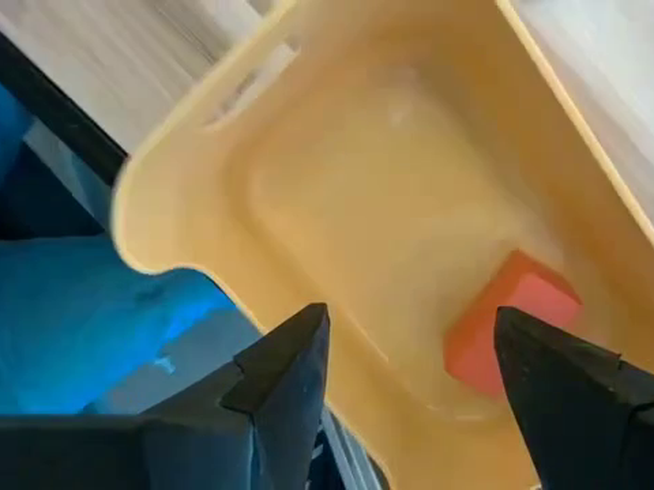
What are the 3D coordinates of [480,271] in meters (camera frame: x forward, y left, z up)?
(0.203, -0.073, -0.013)

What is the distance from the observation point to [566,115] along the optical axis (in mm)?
110

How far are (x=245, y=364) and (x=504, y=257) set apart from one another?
0.158 m

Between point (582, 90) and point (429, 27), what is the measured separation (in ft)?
0.227

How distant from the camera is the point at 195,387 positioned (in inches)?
2.63

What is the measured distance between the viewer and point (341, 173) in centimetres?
20.8

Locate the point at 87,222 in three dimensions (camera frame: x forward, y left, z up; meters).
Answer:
(0.631, 0.321, 0.030)

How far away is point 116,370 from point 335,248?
1.342 feet

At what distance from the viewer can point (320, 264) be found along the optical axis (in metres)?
0.222

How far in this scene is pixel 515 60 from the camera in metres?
0.121

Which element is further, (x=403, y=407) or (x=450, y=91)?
(x=403, y=407)

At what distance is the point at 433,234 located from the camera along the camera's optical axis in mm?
204

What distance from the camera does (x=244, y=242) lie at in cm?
20.9

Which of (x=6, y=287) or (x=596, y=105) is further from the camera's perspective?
(x=6, y=287)

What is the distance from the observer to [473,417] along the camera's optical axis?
0.732 feet

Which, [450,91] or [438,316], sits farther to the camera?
[438,316]

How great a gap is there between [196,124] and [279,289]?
0.088 metres
